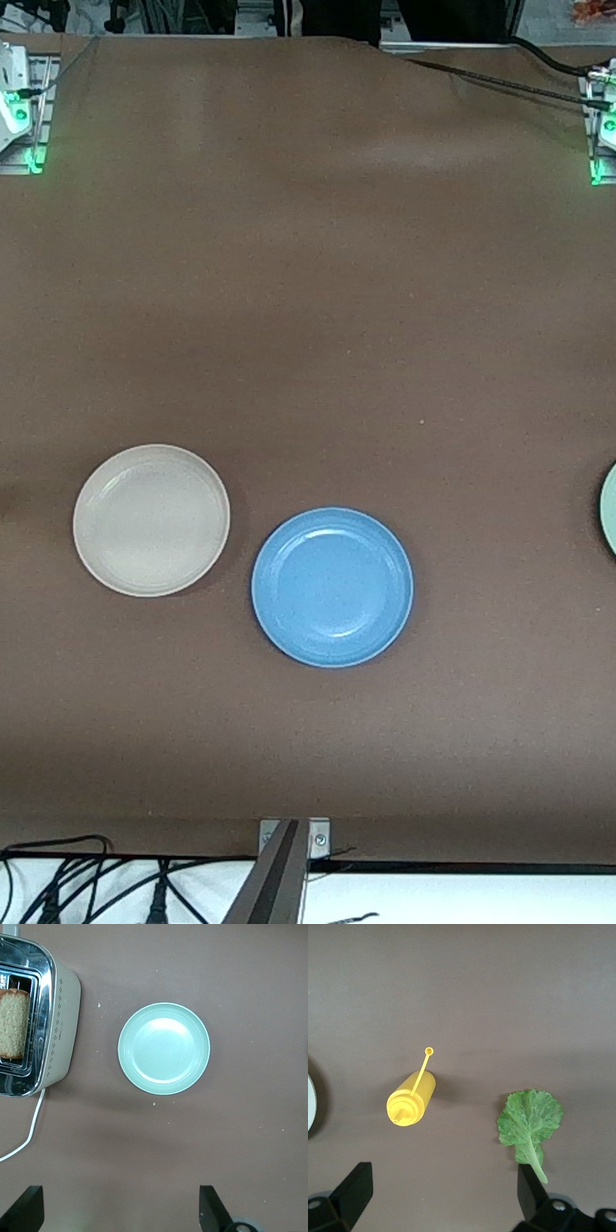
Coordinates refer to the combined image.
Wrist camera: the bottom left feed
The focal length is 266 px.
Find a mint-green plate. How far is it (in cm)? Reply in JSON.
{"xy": [164, 1047], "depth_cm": 58.8}
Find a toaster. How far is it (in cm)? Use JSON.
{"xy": [58, 1013], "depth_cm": 44.7}
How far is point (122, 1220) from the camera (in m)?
0.688
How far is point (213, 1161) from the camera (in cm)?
64.8
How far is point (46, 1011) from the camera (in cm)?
41.2
